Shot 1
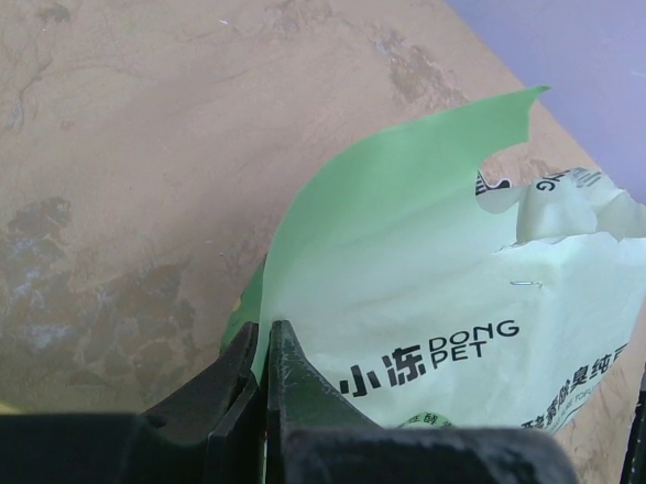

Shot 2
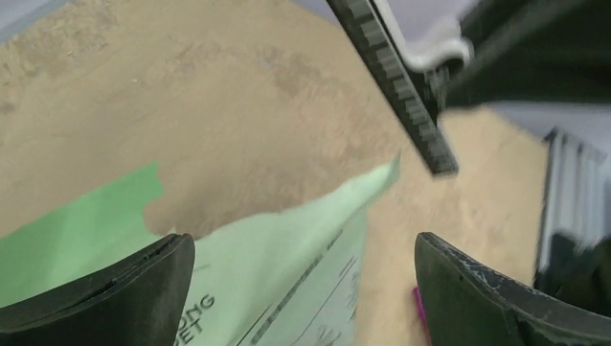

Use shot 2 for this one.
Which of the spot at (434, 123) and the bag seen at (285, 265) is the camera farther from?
bag seen at (285, 265)

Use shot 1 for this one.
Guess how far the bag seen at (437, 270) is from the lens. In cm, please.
16.4

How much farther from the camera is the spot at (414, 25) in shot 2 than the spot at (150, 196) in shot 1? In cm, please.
31.8

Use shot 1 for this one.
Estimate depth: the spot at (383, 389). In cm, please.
17.6

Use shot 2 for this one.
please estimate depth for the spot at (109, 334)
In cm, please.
9.2

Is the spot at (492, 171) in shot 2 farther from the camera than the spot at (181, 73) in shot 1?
Yes

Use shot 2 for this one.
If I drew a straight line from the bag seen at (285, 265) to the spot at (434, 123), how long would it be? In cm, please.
11.4

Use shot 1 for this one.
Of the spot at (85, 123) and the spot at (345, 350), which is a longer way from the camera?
spot at (85, 123)

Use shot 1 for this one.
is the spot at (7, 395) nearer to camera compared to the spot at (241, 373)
No

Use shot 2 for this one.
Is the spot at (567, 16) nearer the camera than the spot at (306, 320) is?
Yes

